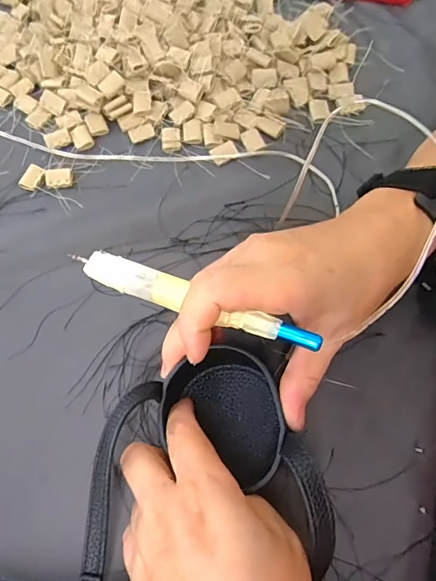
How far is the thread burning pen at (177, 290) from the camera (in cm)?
23.2
